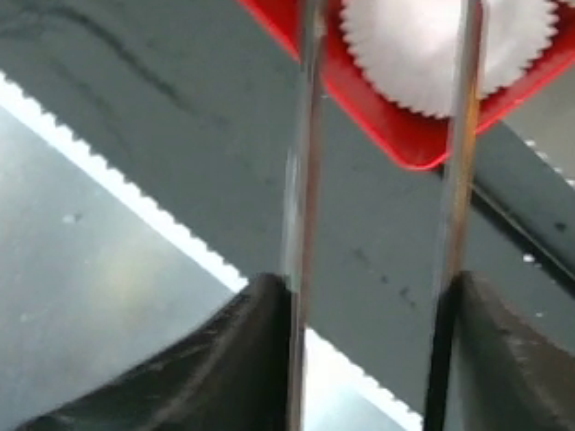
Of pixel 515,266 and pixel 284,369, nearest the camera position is pixel 284,369.
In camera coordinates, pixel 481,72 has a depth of 0.291 m.
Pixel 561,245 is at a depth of 0.351 m.
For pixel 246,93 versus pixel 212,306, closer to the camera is pixel 246,93.
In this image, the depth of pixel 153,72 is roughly 0.349 m.
